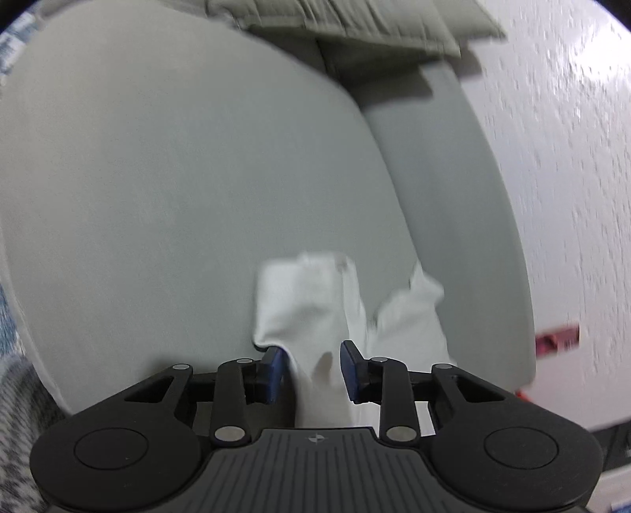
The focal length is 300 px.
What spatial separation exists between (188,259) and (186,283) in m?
0.015

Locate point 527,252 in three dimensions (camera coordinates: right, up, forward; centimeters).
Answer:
(55.7, 6.7, 63.3)

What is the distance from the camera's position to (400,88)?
1.750 ft

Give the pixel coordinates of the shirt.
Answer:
[315, 299]

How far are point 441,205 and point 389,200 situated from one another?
0.507 ft

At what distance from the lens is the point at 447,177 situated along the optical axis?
56.1 cm

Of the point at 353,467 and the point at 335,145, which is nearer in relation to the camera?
the point at 353,467

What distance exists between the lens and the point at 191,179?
0.576 ft

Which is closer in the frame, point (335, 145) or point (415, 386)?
point (415, 386)

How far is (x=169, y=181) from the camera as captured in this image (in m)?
0.161

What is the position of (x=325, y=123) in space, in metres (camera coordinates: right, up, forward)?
(0.009, 0.217, 0.371)

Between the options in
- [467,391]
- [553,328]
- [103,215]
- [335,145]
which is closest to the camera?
[467,391]

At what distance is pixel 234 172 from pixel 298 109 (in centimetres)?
17.3

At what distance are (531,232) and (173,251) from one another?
0.796m

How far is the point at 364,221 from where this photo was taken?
0.390 meters

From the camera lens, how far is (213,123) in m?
0.200

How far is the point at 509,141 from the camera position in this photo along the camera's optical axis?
0.570m

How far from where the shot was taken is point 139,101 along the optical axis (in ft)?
0.476
